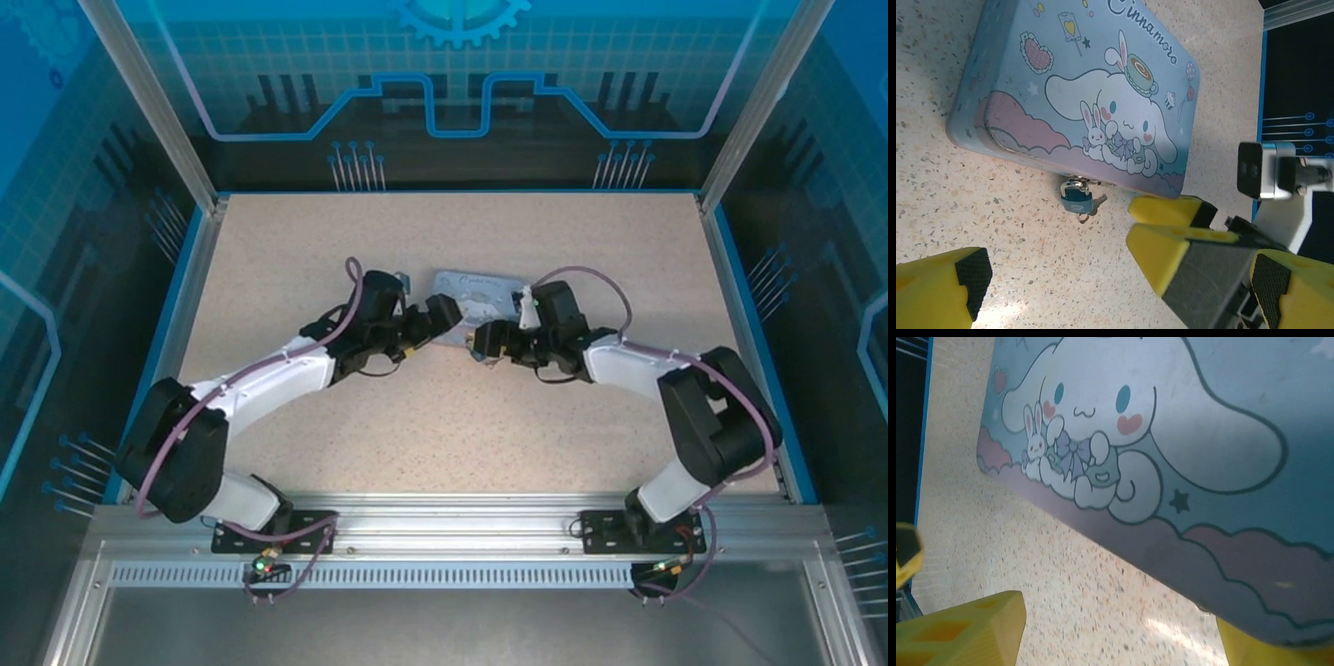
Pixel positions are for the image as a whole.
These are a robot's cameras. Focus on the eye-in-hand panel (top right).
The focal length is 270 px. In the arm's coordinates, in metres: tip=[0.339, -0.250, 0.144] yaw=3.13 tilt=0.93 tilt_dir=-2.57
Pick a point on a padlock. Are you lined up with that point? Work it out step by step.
Padlock: pixel (1076, 196)
Spot straight below the gripper: (976, 211)
Offset right in the picture ≈ 0.068 m
Offset up in the picture ≈ 0.006 m
Picture right, in the arm's axes = (cos(yaw), sin(yaw)) = (cos(3.13), sin(3.13)) = (-1.000, 0.012)
Picture up, in the arm's axes = (-sin(yaw), cos(yaw)) = (-0.012, -1.000)
Move = offset right × picture right + offset up × picture up = 0.068 × (-1.000, 0.012) + 0.006 × (-0.012, -1.000) = (-0.068, -0.005) m
Goal = tip + move = (0.339, -0.250) + (-0.068, -0.005) = (0.271, -0.255) m
Length of the move = √((-0.068)² + (-0.005)²) = 0.068 m
Lined up (within 0.02 m)? 0.068 ≥ 0.02, so no
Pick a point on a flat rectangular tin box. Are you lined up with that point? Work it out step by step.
Flat rectangular tin box: pixel (1080, 89)
Spot straight below the gripper: (976, 211)
Offset right in the picture ≈ 0.029 m
Offset up in the picture ≈ 0.076 m
Picture right, in the arm's axes = (cos(yaw), sin(yaw)) = (cos(3.13), sin(3.13)) = (-1.000, 0.012)
Picture up, in the arm's axes = (-sin(yaw), cos(yaw)) = (-0.012, -1.000)
Move = offset right × picture right + offset up × picture up = 0.029 × (-1.000, 0.012) + 0.076 × (-0.012, -1.000) = (-0.030, -0.076) m
Goal = tip + move = (0.339, -0.250) + (-0.030, -0.076) = (0.309, -0.326) m
Length of the move = √((-0.030)² + (-0.076)²) = 0.082 m
Lined up (within 0.02 m)? 0.082 ≥ 0.02, so no
